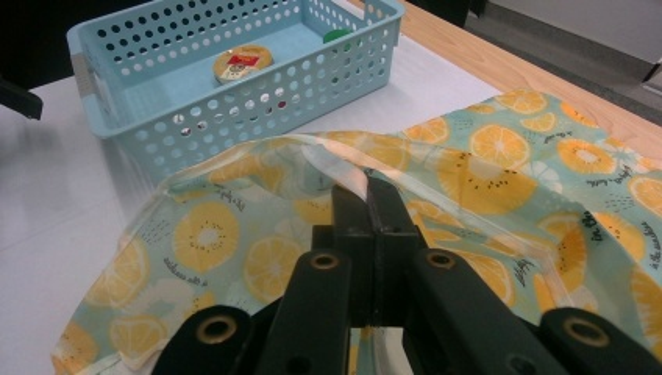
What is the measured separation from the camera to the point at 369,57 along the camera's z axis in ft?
1.10

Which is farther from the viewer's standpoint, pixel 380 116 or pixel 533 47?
pixel 533 47

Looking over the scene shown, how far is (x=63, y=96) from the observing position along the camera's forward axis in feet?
1.37

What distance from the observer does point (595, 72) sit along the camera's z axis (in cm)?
142.5

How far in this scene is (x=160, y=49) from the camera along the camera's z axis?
1.331 feet

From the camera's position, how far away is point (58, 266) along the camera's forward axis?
10.73 inches

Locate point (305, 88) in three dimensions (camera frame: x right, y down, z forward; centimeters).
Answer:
(-2.3, -9.1, 31.5)

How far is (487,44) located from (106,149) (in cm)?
48.1

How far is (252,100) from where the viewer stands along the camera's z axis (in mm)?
292

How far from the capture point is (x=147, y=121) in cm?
24.7

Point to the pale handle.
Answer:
(344, 175)

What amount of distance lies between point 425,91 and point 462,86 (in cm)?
4.3

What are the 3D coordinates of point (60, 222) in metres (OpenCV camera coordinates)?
(-0.240, 0.032, 0.299)

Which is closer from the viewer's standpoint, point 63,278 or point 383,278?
point 383,278

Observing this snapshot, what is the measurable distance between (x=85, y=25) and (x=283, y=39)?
0.733 ft

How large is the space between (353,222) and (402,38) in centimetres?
41.8

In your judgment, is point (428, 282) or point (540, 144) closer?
point (428, 282)

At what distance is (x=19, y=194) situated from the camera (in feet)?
1.06
